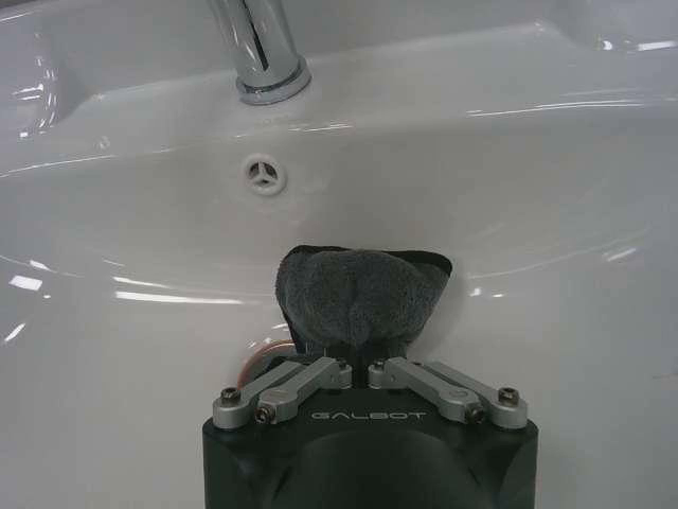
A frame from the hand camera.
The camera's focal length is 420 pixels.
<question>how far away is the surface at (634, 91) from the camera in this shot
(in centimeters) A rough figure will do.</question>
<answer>The depth is 19 centimeters.</answer>
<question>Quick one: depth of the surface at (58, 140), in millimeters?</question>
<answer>Estimated at 282 millimeters.</answer>
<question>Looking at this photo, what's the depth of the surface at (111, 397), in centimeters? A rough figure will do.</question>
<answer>Somewhere near 29 centimeters.</answer>
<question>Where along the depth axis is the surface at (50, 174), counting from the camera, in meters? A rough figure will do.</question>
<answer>Around 0.26 meters.</answer>
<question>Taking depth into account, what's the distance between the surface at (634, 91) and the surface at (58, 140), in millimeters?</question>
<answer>Roughly 343 millimeters.</answer>
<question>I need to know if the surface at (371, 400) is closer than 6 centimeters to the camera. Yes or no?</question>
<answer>No</answer>
